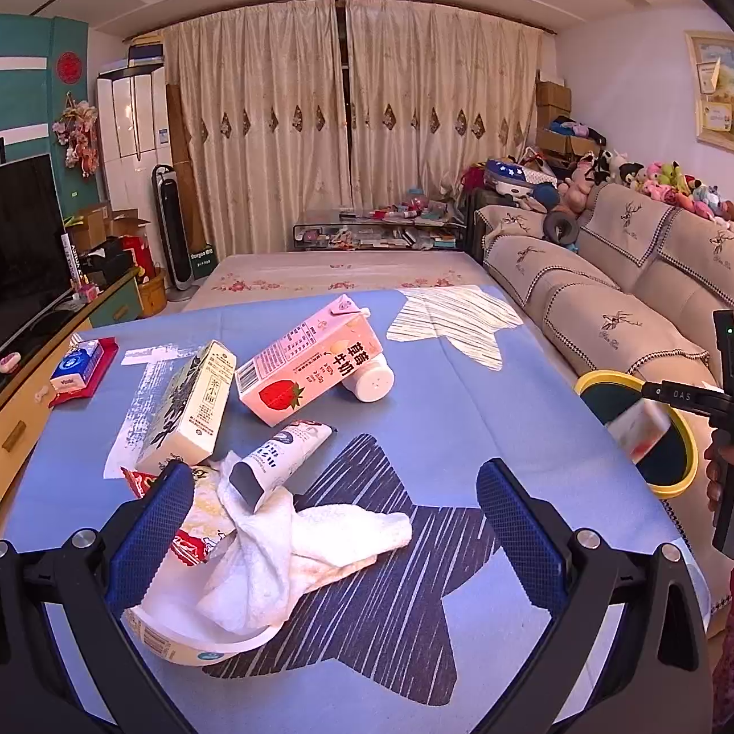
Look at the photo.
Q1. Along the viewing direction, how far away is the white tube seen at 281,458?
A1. Depth: 21 centimeters.

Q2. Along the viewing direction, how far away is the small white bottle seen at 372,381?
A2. Depth: 31 centimeters.

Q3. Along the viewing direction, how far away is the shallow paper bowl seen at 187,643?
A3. Depth: 11 centimeters.

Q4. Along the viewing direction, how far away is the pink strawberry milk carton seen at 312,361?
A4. Depth: 28 centimeters.

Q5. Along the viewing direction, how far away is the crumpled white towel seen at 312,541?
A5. Depth: 20 centimeters.

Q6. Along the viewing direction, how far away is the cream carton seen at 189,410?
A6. Depth: 24 centimeters.

